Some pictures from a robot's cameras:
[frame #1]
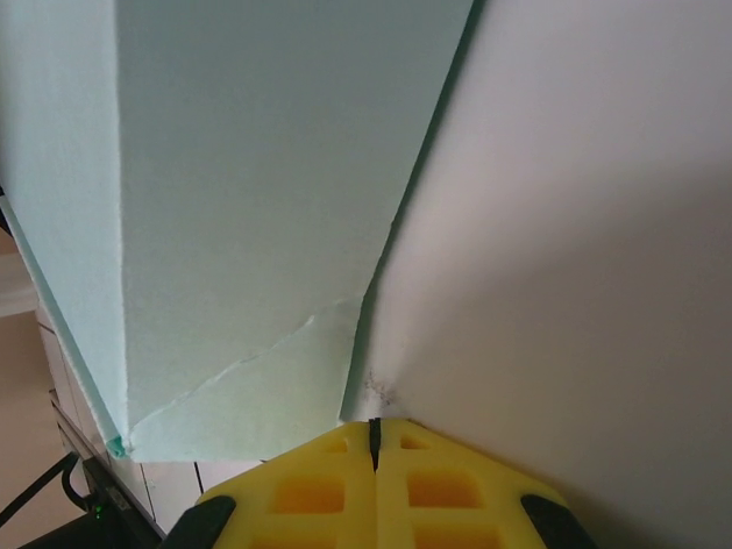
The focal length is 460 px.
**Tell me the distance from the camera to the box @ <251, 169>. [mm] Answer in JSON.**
{"value_mm": 61}

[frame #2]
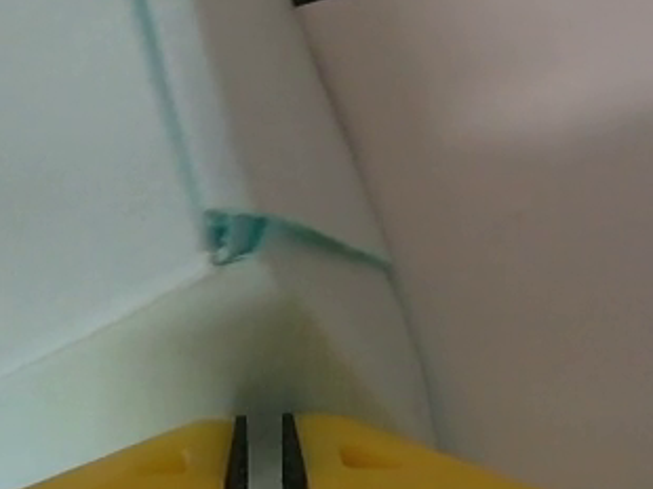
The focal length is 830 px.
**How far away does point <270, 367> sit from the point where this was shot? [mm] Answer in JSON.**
{"value_mm": 94}

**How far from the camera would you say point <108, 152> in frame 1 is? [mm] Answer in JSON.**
{"value_mm": 57}

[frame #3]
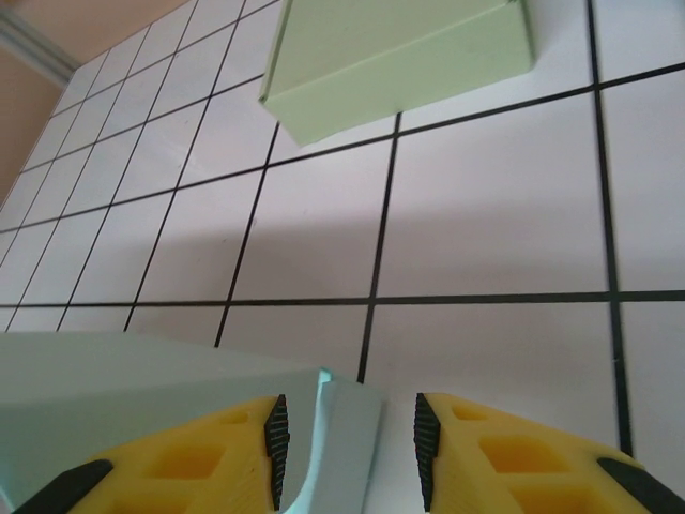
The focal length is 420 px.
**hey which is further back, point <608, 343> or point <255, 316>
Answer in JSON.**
{"value": "point <255, 316>"}

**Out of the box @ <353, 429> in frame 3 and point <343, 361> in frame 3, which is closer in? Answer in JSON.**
{"value": "box @ <353, 429> in frame 3"}

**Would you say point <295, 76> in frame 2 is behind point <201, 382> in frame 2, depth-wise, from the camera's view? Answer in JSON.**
{"value": true}

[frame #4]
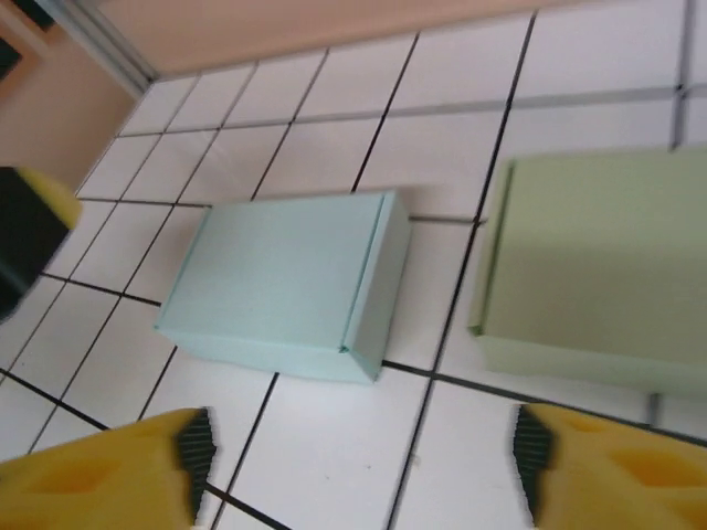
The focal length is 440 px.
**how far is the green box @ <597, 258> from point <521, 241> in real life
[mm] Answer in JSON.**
{"value_mm": 33}

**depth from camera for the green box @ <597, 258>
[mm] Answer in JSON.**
{"value_mm": 190}

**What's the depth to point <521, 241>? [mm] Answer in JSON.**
{"value_mm": 209}

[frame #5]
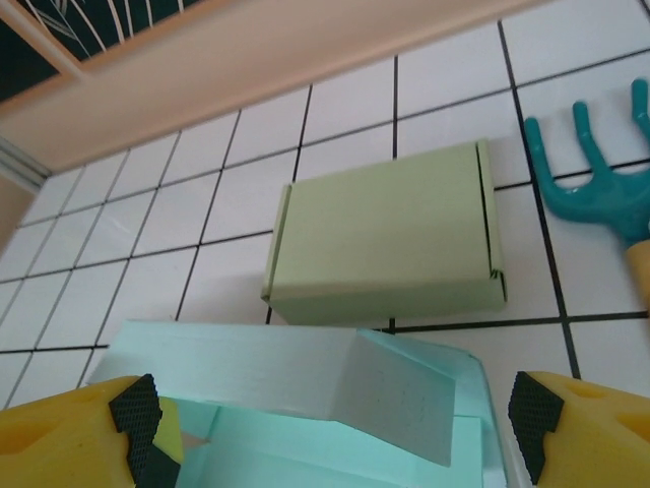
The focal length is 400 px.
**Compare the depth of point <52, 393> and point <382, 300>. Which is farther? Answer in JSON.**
{"value": "point <52, 393>"}

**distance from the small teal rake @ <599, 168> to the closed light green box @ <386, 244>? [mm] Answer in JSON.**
{"value_mm": 144}

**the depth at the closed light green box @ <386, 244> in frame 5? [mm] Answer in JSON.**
{"value_mm": 251}

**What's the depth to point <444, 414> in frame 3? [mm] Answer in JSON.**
{"value_mm": 77}

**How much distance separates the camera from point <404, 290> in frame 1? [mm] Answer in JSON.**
{"value_mm": 82}

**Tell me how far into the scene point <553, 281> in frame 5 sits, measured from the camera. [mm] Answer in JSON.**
{"value_mm": 235}

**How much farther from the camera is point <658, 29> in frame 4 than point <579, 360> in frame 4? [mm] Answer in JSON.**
{"value_mm": 103}

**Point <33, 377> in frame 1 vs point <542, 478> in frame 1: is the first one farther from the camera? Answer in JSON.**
{"value": true}

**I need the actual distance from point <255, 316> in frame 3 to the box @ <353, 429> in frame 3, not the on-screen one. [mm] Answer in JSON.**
{"value_mm": 103}

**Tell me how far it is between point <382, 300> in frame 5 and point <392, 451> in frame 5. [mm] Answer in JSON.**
{"value_mm": 86}

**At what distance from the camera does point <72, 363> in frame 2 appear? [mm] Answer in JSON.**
{"value_mm": 98}

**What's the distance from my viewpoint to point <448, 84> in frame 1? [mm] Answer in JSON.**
{"value_mm": 67}

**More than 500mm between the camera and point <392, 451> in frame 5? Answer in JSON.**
{"value": false}

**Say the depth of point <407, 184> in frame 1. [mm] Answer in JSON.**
{"value_mm": 76}

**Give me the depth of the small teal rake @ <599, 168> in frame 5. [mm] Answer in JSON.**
{"value_mm": 251}

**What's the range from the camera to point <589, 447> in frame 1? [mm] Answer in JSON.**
{"value_mm": 63}

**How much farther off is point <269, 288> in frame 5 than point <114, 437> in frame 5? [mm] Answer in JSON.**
{"value_mm": 197}

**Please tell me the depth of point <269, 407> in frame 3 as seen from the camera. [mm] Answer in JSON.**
{"value_mm": 83}

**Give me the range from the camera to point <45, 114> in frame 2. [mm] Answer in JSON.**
{"value_mm": 101}

